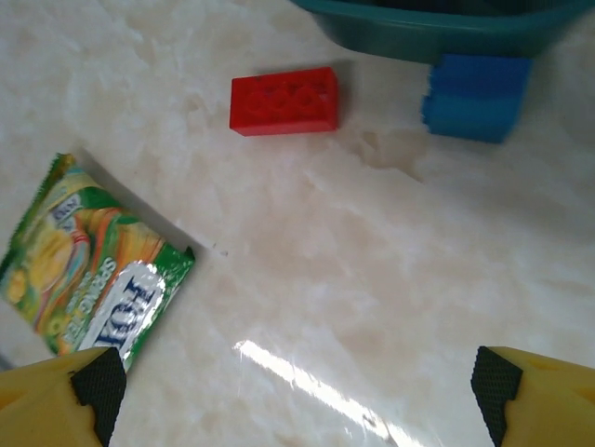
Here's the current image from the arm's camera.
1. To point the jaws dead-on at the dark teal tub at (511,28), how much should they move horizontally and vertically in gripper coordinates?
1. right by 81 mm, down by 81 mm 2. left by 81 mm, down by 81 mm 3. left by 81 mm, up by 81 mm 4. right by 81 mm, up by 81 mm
4
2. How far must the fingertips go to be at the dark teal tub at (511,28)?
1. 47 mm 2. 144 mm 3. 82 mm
2
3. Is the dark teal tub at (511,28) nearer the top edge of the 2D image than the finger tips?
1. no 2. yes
2
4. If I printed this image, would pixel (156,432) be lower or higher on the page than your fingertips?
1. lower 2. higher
1
